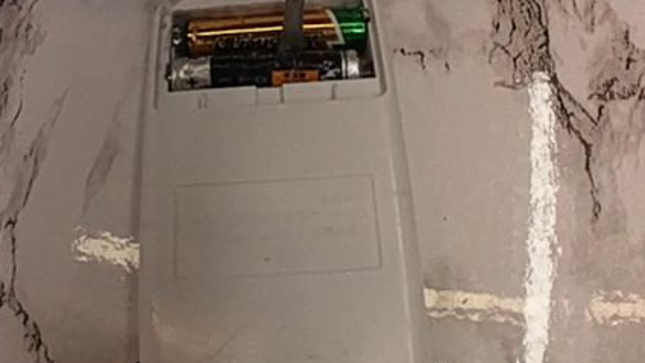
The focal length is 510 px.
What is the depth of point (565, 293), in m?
0.099
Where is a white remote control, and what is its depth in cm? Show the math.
Position in the image: (273, 255)
Endpoints: (141, 244), (415, 233)
Size in the image = sqrt((415 - 141)^2 + (244 - 233)^2) = 274 px
Actual size ≈ 5.3 cm
Distance from the camera = focal length * actual size / size in the image = 510 * 5.3 / 274 = 9.9 cm
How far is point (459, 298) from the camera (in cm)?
10.3
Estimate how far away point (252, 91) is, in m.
0.107
